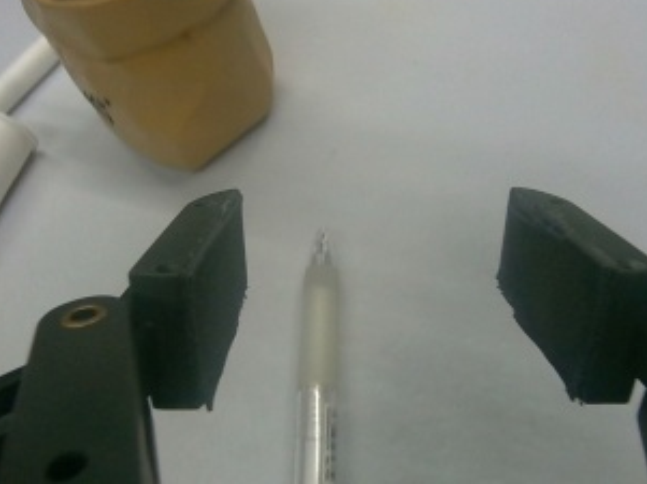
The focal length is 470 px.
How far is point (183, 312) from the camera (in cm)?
7.2
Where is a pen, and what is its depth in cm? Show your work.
Pixel: (319, 332)
Edges: (300, 357), (338, 359)
Size in pixels = sqrt((338 - 300)^2 + (359 - 357)^2) = 38 px
Real size ≈ 1.2 cm
Depth = focal length * real size / size in pixels = 470 * 1.2 / 38 = 14.8 cm
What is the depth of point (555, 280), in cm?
8.3
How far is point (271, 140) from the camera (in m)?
0.197
